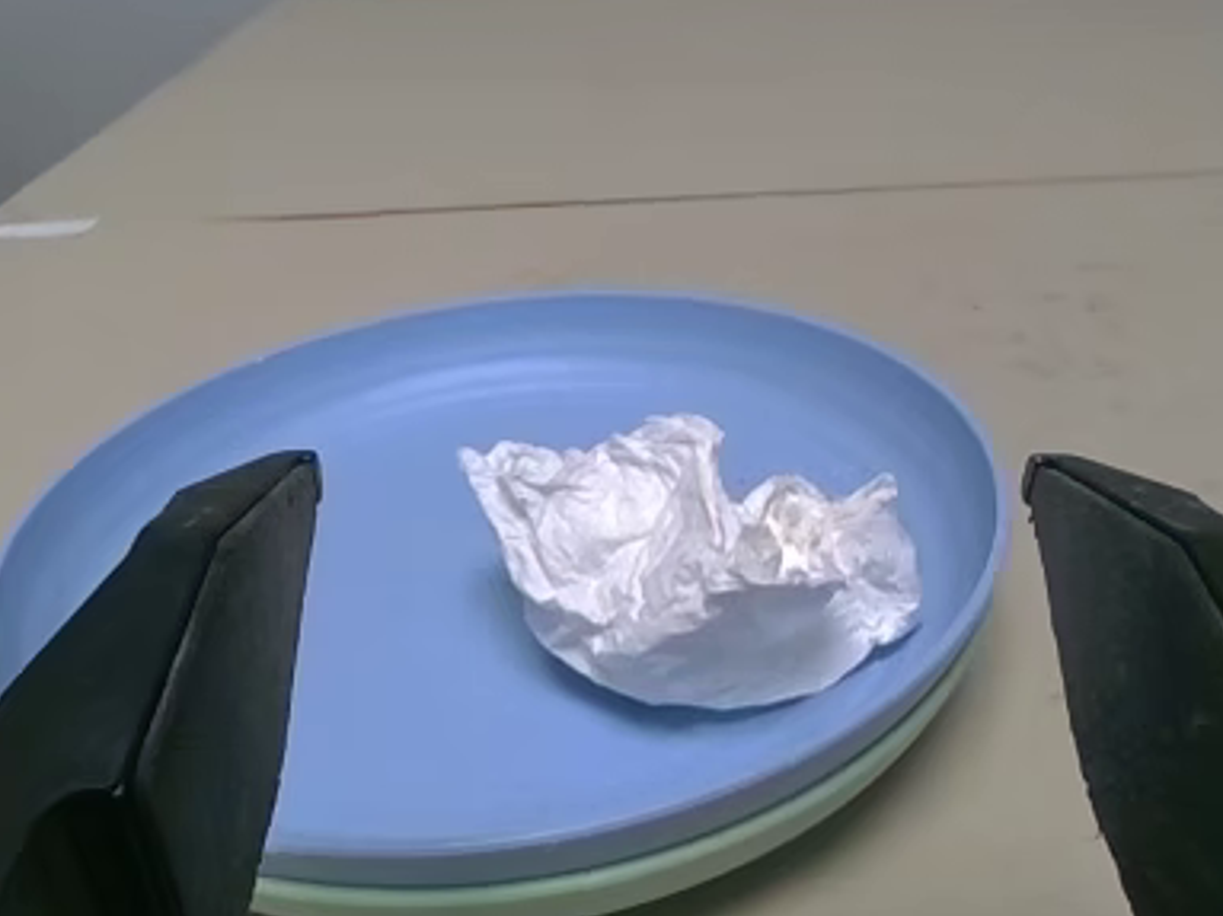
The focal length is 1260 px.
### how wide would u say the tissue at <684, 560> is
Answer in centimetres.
6.5 centimetres.

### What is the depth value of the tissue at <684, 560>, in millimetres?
201 millimetres.

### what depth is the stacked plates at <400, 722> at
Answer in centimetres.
22.7 centimetres.

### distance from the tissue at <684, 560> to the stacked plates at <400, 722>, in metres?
0.065 metres.

